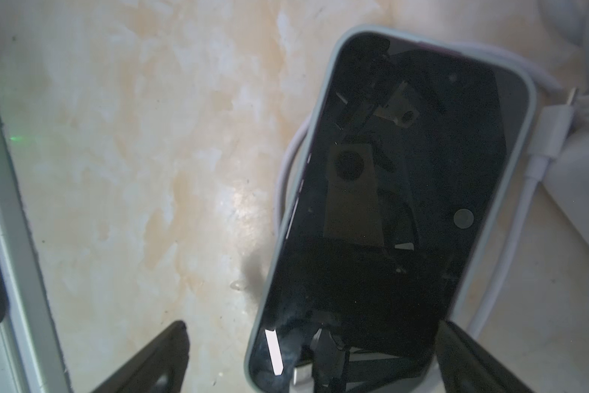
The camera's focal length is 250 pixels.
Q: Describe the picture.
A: A phone with a dark, reflective screen lies on a cream and tan marbled surface, with a pale cable around it and dark gripper tips at the bottom edge.
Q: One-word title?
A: Phone
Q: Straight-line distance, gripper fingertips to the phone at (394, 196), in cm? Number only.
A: 5.4
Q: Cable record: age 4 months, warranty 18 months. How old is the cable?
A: The cable is 4 months old.
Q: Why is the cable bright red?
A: The cable isn't red; it is a pale white colour.
